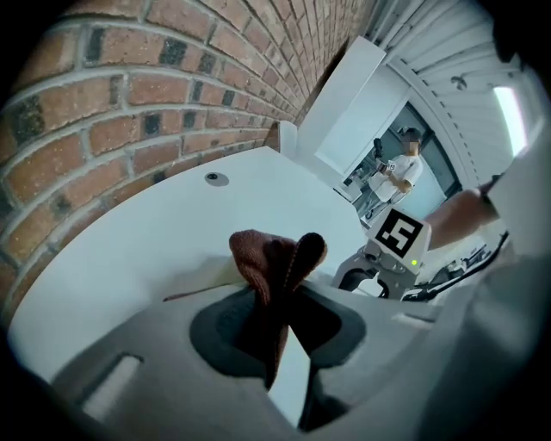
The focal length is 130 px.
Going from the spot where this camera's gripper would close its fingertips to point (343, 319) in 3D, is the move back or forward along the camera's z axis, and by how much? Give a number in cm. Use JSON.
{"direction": "back", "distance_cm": 5.9}

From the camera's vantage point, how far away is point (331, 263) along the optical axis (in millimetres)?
288

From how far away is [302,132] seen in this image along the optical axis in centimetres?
97.0

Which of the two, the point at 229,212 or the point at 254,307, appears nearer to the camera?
the point at 254,307

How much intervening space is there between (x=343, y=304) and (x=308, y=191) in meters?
0.466

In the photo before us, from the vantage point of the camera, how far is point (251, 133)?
1.598 ft

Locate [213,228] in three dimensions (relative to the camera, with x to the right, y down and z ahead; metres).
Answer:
(-0.104, 0.017, 0.211)

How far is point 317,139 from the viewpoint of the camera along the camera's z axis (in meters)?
0.972

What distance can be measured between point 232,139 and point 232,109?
0.114 metres

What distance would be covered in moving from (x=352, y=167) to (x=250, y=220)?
2244 mm

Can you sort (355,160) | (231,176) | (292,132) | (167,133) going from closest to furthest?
(167,133) → (231,176) → (292,132) → (355,160)

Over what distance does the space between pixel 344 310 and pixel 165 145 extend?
0.343 m

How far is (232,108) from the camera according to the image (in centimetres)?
28.7

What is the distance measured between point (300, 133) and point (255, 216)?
104.7 cm

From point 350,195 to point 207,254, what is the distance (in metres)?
1.520

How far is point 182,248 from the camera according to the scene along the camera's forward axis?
164 mm

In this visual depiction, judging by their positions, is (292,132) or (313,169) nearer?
(292,132)

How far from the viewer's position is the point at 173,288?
0.127 metres

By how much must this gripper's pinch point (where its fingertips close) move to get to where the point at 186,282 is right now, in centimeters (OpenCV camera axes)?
(-12.2, 3.0, 3.0)

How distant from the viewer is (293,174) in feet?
1.769

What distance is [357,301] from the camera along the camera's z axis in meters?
0.062

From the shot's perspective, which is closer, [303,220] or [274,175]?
[303,220]

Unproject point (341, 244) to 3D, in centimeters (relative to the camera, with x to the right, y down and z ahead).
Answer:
(20.2, 7.7, 36.2)

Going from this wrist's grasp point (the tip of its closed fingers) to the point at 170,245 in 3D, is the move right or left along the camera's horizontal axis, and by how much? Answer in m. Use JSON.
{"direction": "left", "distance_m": 0.159}

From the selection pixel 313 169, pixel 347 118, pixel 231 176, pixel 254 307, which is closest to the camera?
pixel 254 307

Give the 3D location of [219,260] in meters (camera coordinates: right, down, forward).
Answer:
(-0.083, 0.063, 0.181)

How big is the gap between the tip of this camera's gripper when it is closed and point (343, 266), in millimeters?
164
